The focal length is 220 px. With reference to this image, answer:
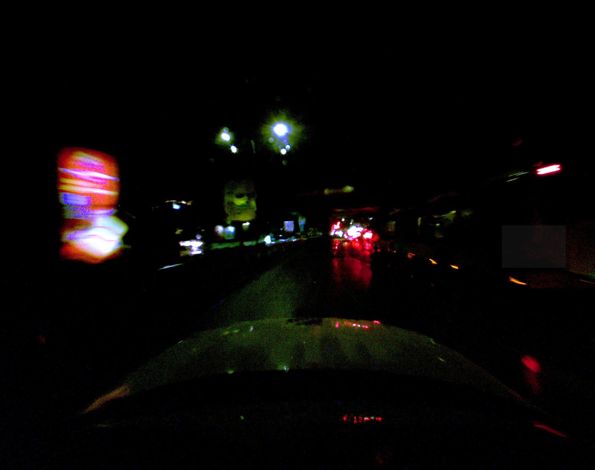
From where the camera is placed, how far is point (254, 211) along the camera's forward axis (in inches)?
613

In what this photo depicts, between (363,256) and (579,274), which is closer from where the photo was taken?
(579,274)

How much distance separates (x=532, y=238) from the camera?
4594 millimetres

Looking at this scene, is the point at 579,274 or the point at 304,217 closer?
the point at 579,274

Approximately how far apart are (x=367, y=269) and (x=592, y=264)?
251 inches

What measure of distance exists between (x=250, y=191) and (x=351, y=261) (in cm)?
829

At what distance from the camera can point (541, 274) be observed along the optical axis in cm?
441

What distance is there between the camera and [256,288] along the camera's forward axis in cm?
656

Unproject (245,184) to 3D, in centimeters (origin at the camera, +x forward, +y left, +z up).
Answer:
(1559, 391, 337)

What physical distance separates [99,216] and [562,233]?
11697mm

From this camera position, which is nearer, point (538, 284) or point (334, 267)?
point (538, 284)

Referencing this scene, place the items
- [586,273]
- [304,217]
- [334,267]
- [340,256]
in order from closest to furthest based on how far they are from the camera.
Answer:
[586,273], [334,267], [340,256], [304,217]

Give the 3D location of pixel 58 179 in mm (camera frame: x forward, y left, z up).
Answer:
(6571, 7178, 1567)

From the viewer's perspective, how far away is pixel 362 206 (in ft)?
103

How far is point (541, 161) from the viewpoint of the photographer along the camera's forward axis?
445 cm

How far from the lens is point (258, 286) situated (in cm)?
673

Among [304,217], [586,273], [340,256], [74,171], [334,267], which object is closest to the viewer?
[586,273]

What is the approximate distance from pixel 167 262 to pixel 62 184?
17.2ft

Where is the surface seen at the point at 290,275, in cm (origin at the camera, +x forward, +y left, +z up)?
(852, 45, -158)

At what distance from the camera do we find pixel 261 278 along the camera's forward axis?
7789mm

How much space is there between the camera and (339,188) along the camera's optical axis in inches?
1203

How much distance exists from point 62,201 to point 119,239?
1755 millimetres

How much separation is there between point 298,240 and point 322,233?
24.0m
